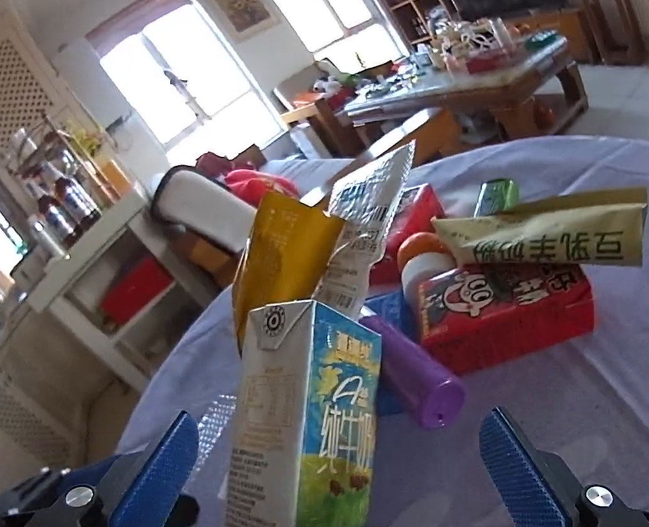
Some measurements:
<question>Can you tell me which is farther away, pixel [321, 266] or pixel [612, 316]?</question>
<answer>pixel [321, 266]</answer>
<question>What's the length of the vector from pixel [503, 105] to pixel [581, 25] (m)?</question>
<answer>about 1.68 m</answer>
<question>How far is pixel [612, 316] from pixel [583, 472] (m)?</question>
<answer>about 0.10 m</answer>
<question>Given pixel [583, 472] and pixel [133, 138], return the one farther from the camera.</question>
<answer>pixel [133, 138]</answer>
<question>the camera and pixel [581, 25] more than 1.6 m apart? True or false?</question>
<answer>true</answer>
